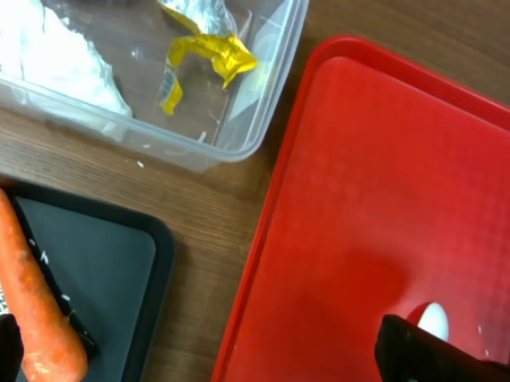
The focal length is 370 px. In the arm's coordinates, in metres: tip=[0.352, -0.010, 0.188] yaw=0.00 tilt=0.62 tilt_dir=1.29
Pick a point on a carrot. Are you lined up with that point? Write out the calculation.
Carrot: at (33, 305)
Where the gripper would land if lowered vertically: (150, 280)
Offset right in the picture ≈ -0.078 m
Offset up in the picture ≈ -0.015 m
Picture right, in the arm's axes = (cos(yaw), sin(yaw)) = (cos(0.00), sin(0.00)) = (1.000, 0.000)
Picture up, in the arm's axes = (-sin(yaw), cos(yaw)) = (0.000, 1.000)
Move = offset right × picture right + offset up × picture up = -0.078 × (1.000, 0.000) + (-0.015) × (0.000, 1.000) = (-0.078, -0.015) m
New position = tip + move = (0.352, -0.010) + (-0.078, -0.015) = (0.274, -0.025) m
Length of the move = √((-0.078)² + (-0.015)²) = 0.079 m
Lined up (within 0.02 m)? 0.079 ≥ 0.02, so no
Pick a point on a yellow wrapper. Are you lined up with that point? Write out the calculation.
Yellow wrapper: at (226, 55)
Where the gripper would land if lowered vertically: (150, 280)
Offset right in the picture ≈ 0.051 m
Offset up in the picture ≈ 0.172 m
Picture right, in the arm's axes = (cos(yaw), sin(yaw)) = (cos(0.00), sin(0.00)) = (1.000, 0.000)
Picture up, in the arm's axes = (-sin(yaw), cos(yaw)) = (0.000, 1.000)
Move = offset right × picture right + offset up × picture up = 0.051 × (1.000, 0.000) + 0.172 × (0.000, 1.000) = (0.051, 0.172) m
New position = tip + move = (0.352, -0.010) + (0.051, 0.172) = (0.403, 0.162) m
Length of the move = √(0.051² + 0.172²) = 0.179 m
Lined up (within 0.02 m)? 0.179 ≥ 0.02, so no
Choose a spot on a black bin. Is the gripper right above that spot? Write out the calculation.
Black bin: at (122, 271)
Where the gripper would land if lowered vertically: (150, 280)
Offset right in the picture ≈ -0.021 m
Offset up in the picture ≈ 0.006 m
Picture right, in the arm's axes = (cos(yaw), sin(yaw)) = (cos(0.00), sin(0.00)) = (1.000, 0.000)
Picture up, in the arm's axes = (-sin(yaw), cos(yaw)) = (0.000, 1.000)
Move = offset right × picture right + offset up × picture up = -0.021 × (1.000, 0.000) + 0.006 × (0.000, 1.000) = (-0.021, 0.006) m
New position = tip + move = (0.352, -0.010) + (-0.021, 0.006) = (0.331, -0.004) m
Length of the move = √((-0.021)² + 0.006²) = 0.022 m
Lined up (within 0.02 m)? 0.022 ≥ 0.02, so no
